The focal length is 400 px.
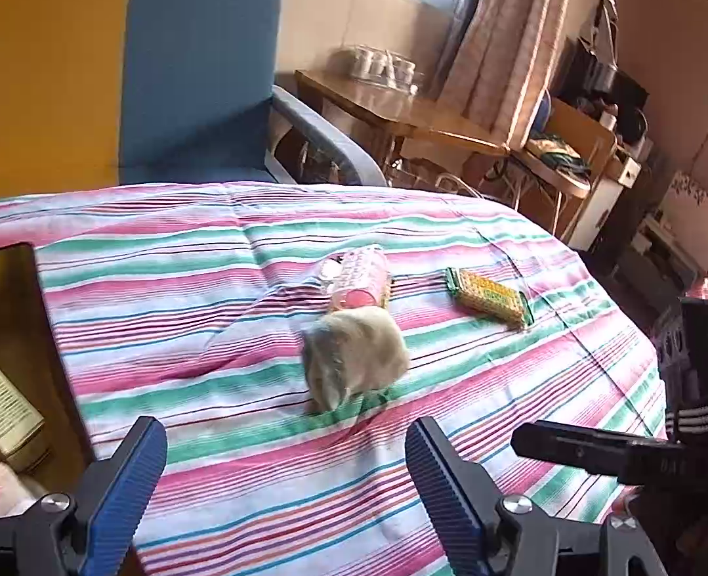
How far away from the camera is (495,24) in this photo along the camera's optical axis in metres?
1.25

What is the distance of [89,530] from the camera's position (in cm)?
5.5

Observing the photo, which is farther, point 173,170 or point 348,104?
point 348,104

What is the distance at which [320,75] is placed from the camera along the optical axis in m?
1.19

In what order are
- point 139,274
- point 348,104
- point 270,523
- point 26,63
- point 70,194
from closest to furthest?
point 270,523 → point 139,274 → point 70,194 → point 26,63 → point 348,104

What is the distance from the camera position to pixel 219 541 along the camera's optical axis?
0.17m

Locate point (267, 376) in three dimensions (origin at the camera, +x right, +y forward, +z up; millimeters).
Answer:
(-59, 271, -61)

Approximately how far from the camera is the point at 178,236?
0.36 m

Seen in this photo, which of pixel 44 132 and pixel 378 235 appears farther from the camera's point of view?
pixel 44 132

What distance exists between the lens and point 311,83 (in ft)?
3.58

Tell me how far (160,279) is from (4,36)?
0.80 meters

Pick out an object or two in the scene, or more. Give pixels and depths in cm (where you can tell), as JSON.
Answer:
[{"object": "pink roller pack", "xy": [359, 278], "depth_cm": 31.8}, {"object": "gold-lined box", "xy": [18, 273], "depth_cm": 21.8}, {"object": "yellow-green biscuit pack", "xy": [488, 296], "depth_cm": 41.8}, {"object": "wooden side table", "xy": [397, 110]}, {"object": "cream pouch", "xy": [355, 356], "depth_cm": 27.1}]

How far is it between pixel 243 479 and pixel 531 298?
0.42 metres

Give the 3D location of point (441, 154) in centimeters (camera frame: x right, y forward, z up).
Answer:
(33.9, 142.8, 49.3)

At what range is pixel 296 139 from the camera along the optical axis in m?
1.28

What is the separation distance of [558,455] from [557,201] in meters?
1.92

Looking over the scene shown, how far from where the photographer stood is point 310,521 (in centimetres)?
19.8

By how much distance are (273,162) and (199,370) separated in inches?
35.15
